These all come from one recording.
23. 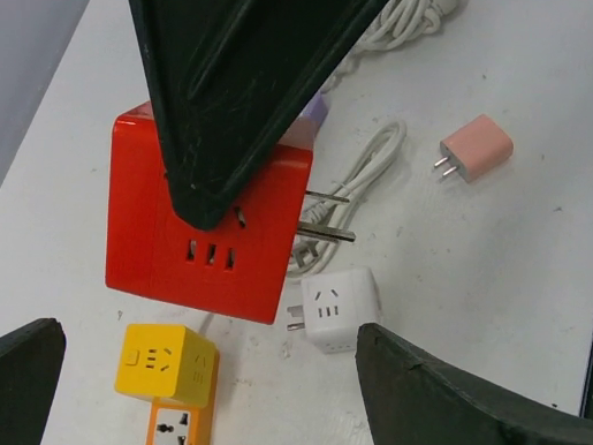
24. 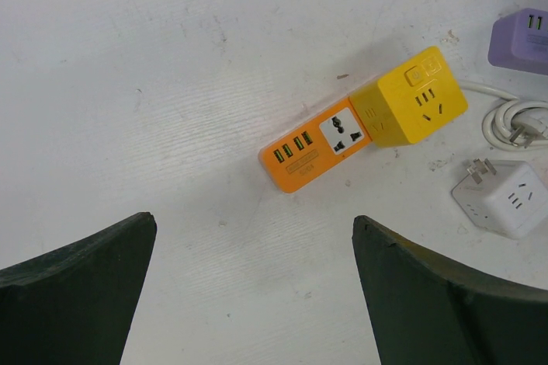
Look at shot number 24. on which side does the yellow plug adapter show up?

right

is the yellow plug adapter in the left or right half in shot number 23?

left

